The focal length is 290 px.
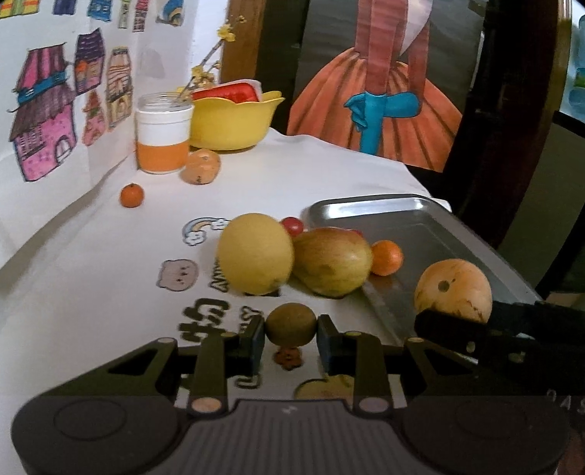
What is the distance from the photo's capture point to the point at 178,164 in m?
0.37

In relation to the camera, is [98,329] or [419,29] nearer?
[98,329]

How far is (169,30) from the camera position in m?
0.35

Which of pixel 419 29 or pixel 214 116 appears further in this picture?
pixel 419 29

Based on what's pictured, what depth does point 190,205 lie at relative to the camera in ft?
1.00

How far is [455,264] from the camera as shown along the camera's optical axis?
0.14 m

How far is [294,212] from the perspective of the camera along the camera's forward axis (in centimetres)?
32.7

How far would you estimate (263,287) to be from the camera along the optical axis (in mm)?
190

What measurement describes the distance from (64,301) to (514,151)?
1095 mm

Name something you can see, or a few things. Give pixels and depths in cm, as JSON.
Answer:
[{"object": "orange-and-white cup", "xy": [163, 139], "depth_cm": 33.5}, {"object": "small brown kiwi", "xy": [290, 325], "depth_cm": 14.2}, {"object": "tiny tangerine", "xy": [132, 195], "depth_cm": 27.7}, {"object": "steel tray", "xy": [414, 221], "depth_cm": 34.5}, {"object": "spotted fruit", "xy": [201, 172], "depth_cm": 33.6}, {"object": "greenish-red mango", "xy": [332, 262], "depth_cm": 19.3}]

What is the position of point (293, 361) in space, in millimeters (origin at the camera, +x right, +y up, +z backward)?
(0, -78, -168)

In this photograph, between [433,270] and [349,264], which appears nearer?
[433,270]

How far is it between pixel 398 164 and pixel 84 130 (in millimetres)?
574

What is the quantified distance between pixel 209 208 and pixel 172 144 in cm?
12.4

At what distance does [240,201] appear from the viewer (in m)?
0.33

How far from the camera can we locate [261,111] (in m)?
0.42

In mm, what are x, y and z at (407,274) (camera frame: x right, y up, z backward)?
(111, -34, -259)

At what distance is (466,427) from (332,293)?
0.540ft
